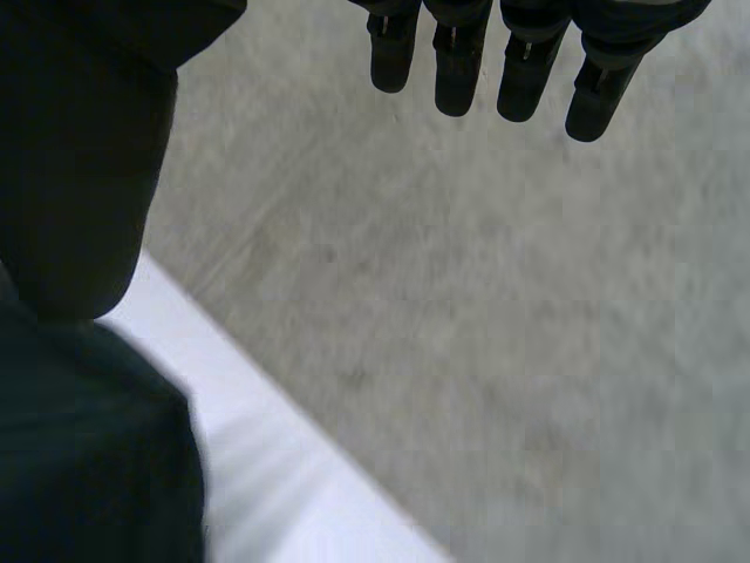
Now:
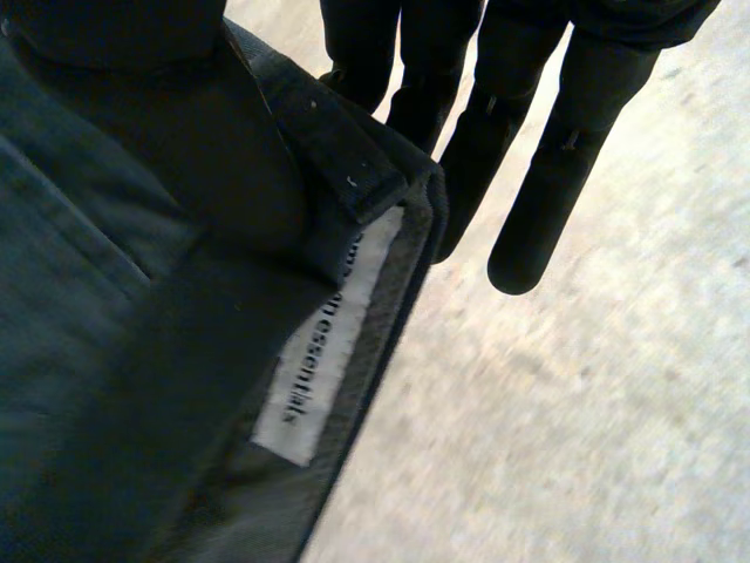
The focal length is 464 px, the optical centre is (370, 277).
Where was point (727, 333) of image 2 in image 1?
out of view
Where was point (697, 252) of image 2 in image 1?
out of view
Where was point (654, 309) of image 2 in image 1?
out of view
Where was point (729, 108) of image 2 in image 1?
out of view
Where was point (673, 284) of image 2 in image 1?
out of view
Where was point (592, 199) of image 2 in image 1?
out of view
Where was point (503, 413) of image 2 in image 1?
[709, 133]
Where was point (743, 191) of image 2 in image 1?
out of view
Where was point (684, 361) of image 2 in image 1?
out of view
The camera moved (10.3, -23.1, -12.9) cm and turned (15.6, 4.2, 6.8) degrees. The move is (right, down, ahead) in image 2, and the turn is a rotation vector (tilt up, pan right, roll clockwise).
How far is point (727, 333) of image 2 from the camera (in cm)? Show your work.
Match in image 1: out of view, so can't triangulate
Estimated depth ≈ 60.7 cm
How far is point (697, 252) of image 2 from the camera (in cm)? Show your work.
Match in image 1: out of view, so can't triangulate
Estimated depth ≈ 64.2 cm
